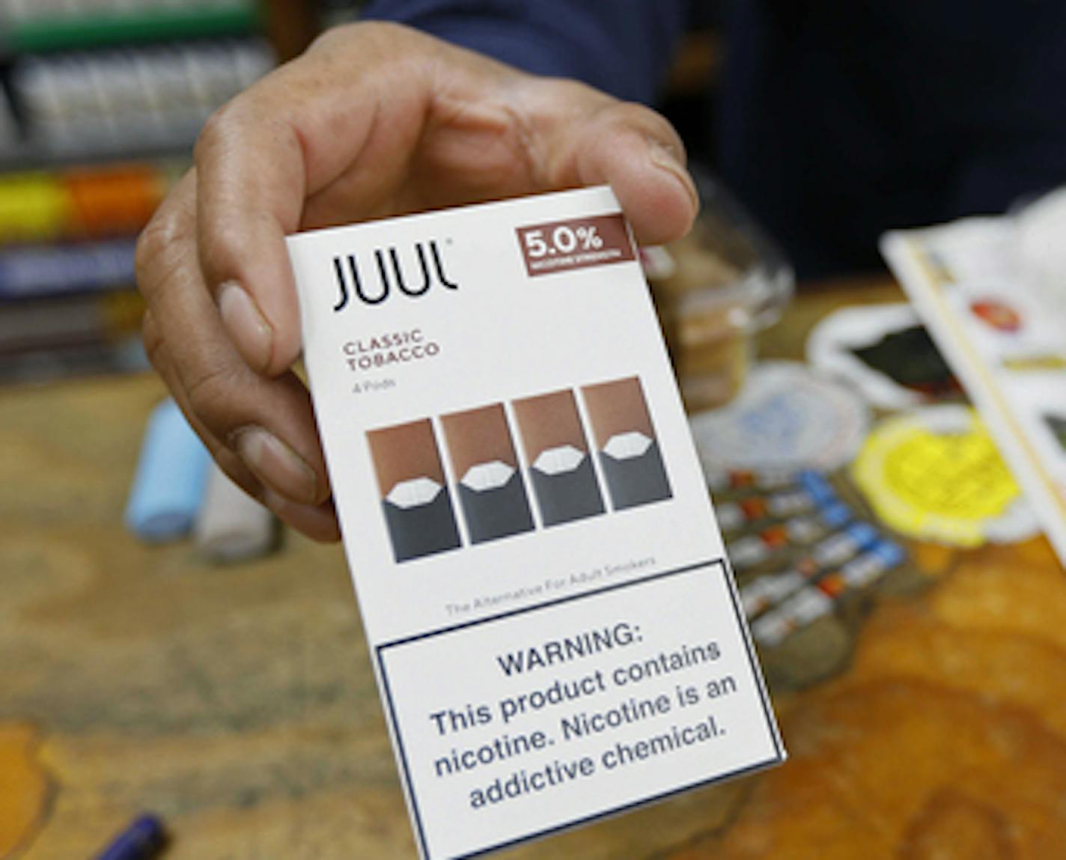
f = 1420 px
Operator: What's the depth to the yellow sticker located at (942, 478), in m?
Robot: Somewhere near 0.462 m.
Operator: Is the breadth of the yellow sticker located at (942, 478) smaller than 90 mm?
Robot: Yes
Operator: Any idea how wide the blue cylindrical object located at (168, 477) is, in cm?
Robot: 2.3 cm
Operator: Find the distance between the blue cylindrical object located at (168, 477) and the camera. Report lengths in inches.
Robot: Roughly 18.4 in from the viewpoint.
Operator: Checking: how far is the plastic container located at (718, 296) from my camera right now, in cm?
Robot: The camera is 47.5 cm from the plastic container located at (718, 296).
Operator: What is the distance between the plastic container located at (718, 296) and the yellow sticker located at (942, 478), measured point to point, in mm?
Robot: Around 95 mm, point to point.
